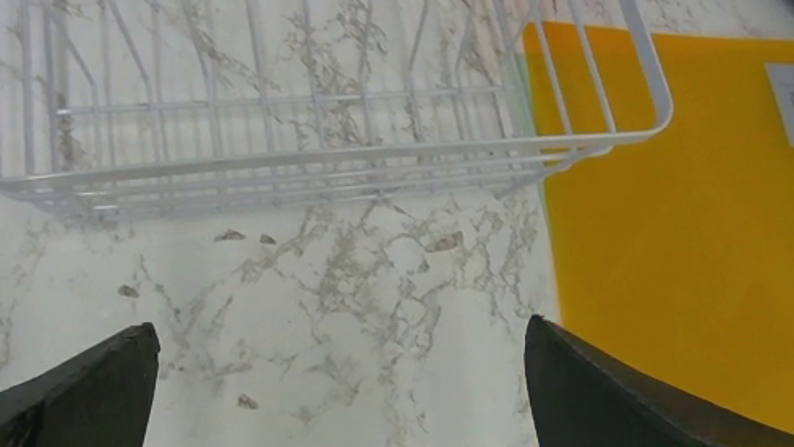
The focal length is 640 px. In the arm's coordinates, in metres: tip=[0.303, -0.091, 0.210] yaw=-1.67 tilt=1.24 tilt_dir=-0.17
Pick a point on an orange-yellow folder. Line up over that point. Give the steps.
Orange-yellow folder: pixel (705, 237)
Spot straight below the gripper: (269, 423)
Error right in the image ≈ 0.277 m
Error up in the image ≈ 0.119 m
Image right, in the arm's axes = (cos(yaw), sin(yaw)) = (cos(-1.67), sin(-1.67)) = (-0.099, -0.995)
Image up, in the arm's axes = (-sin(yaw), cos(yaw)) = (0.995, -0.099)
Move = error right × image right + error up × image up = 0.277 × (-0.099, -0.995) + 0.119 × (0.995, -0.099) = (0.091, -0.287) m
New position = tip + move = (0.303, -0.091) + (0.091, -0.287) = (0.394, -0.378) m
Length of the move = √(0.091² + (-0.287)²) = 0.301 m
Already lined up (within 0.02 m)? 0.301 ≥ 0.02, so no
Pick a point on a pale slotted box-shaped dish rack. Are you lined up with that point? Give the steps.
Pale slotted box-shaped dish rack: pixel (198, 39)
Spot straight below the gripper: (269, 423)
Error right in the image ≈ -0.052 m
Error up in the image ≈ 0.224 m
Image right, in the arm's axes = (cos(yaw), sin(yaw)) = (cos(-1.67), sin(-1.67)) = (-0.099, -0.995)
Image up, in the arm's axes = (-sin(yaw), cos(yaw)) = (0.995, -0.099)
Move = error right × image right + error up × image up = -0.052 × (-0.099, -0.995) + 0.224 × (0.995, -0.099) = (0.228, 0.030) m
New position = tip + move = (0.303, -0.091) + (0.228, 0.030) = (0.531, -0.061) m
Length of the move = √(0.228² + 0.030²) = 0.230 m
Lined up (within 0.02 m)? 0.230 ≥ 0.02, so no
